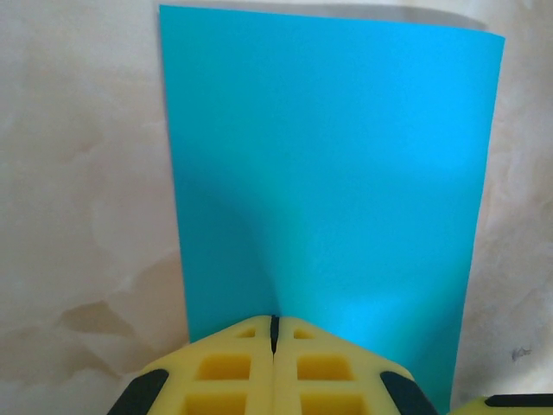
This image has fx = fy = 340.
The depth of the spot at column 188, row 385 is 60 mm.
From the viewpoint of this photo, the spot at column 495, row 48 is 104 mm away.
The estimated depth of the spot at column 90, row 384 from the camera is 75 mm.
The distance of the spot at column 436, row 28 from the spot at column 516, row 399 is about 123 mm.
The spot at column 516, row 399 and the spot at column 436, row 28 differ in depth, and the closer of them is the spot at column 436, row 28.
